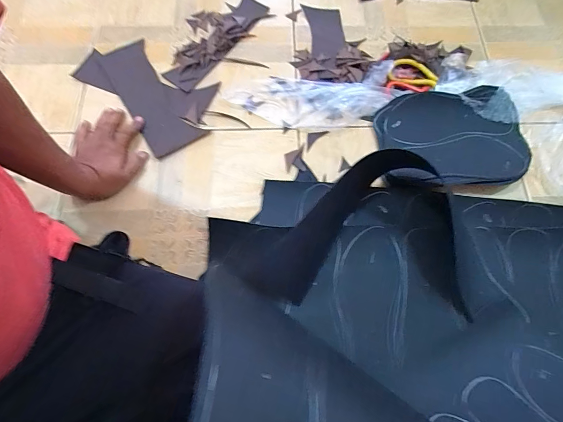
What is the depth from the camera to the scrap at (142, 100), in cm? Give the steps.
Opposite edges: (95, 49), (191, 144)
Actual span across the line of sight ≈ 25.5 cm
Apparent span = √((191 - 95)² + (144 - 49)²) = 135 px
Focal length ≈ 330 px
Depth = focal length × actual span / apparent span = 330 × 25.5 / 135 = 62.3 cm
